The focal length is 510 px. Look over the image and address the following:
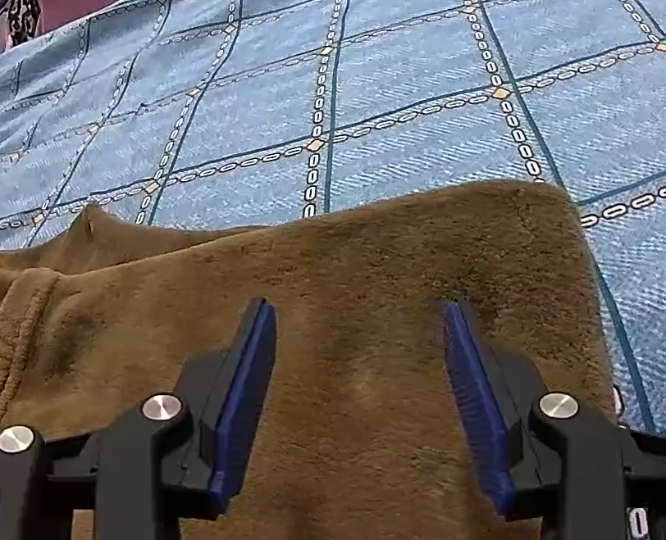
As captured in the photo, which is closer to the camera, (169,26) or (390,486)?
(390,486)

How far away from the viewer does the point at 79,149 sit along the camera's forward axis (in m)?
0.450

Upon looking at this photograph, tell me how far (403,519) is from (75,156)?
0.445 meters

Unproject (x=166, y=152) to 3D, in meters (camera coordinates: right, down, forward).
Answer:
(-0.137, -0.092, 0.390)

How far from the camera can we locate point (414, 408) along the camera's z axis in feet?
0.521

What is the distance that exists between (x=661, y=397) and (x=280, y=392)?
13.9 cm

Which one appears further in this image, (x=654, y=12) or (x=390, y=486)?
(x=654, y=12)

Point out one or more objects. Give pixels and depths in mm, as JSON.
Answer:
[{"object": "fuzzy brown pants", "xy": [328, 306], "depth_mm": 186}, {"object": "blue checked bedspread", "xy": [608, 58], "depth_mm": 287}]

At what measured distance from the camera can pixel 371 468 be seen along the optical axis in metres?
0.152

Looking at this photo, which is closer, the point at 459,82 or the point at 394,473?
the point at 394,473

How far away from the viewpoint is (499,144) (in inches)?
10.92

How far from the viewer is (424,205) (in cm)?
18.8

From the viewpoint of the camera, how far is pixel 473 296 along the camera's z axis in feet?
0.557

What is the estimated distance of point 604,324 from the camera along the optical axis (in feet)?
0.591

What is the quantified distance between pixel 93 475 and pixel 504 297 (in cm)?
13.7

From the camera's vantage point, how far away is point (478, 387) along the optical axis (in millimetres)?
89

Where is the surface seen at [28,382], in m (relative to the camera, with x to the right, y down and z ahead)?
(-0.148, 0.060, 0.212)

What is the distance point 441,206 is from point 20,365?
0.691 ft
